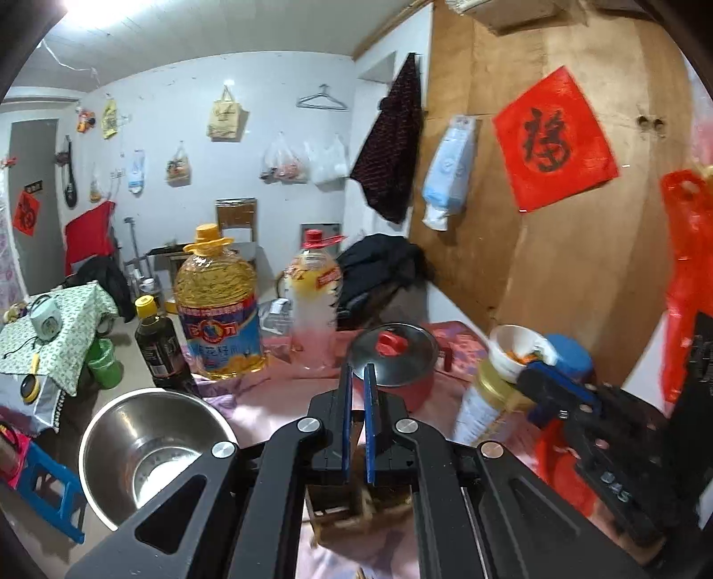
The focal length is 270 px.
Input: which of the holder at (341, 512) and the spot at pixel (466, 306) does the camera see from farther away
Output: The spot at pixel (466, 306)
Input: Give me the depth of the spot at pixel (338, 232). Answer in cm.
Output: 251.3 centimetres
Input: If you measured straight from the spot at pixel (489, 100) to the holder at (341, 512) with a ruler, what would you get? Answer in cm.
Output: 105.1 centimetres
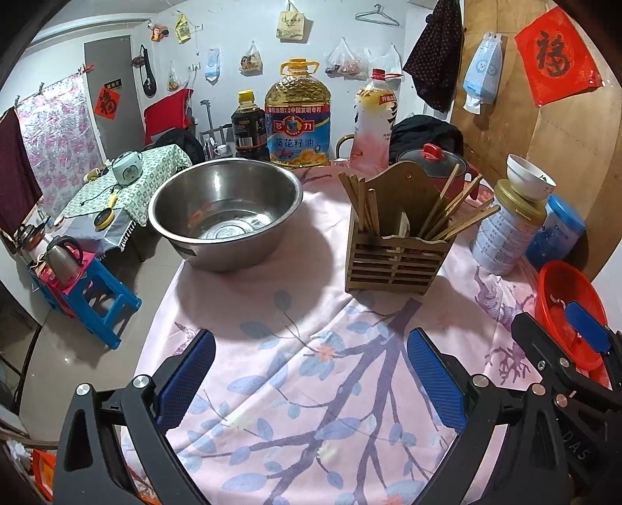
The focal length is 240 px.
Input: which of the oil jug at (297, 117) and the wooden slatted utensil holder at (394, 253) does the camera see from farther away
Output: The oil jug
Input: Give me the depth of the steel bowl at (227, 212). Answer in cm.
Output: 49.2 centimetres
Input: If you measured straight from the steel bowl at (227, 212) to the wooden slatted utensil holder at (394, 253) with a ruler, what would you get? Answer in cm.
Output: 36.0 centimetres
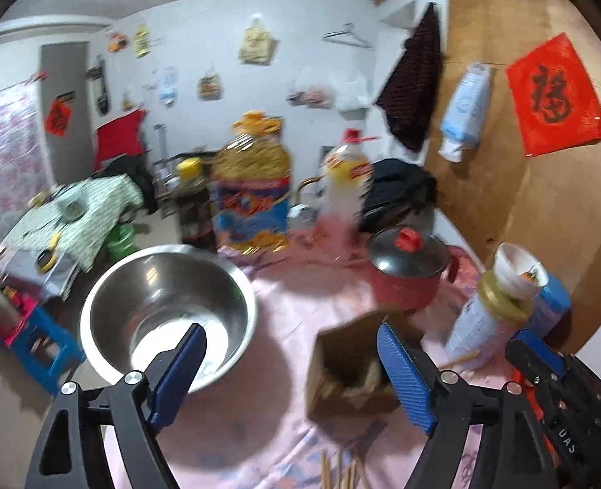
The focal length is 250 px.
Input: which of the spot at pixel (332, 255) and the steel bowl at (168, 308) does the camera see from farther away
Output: The spot at pixel (332, 255)
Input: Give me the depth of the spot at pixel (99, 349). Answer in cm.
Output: 24.3 centimetres
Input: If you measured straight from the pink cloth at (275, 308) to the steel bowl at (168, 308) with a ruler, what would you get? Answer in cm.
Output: 21.1 centimetres
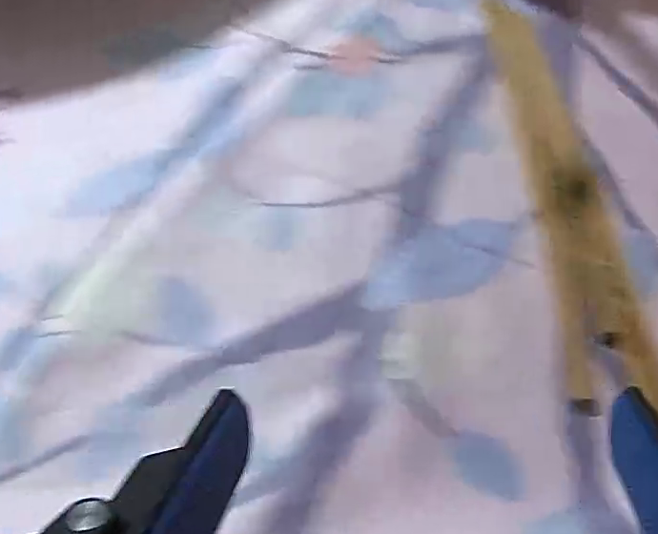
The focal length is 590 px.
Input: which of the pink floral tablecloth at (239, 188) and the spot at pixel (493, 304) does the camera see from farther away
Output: The pink floral tablecloth at (239, 188)
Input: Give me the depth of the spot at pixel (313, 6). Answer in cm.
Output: 26.8 centimetres
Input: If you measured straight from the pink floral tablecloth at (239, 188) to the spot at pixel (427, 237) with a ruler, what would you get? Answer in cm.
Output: 7.2 centimetres
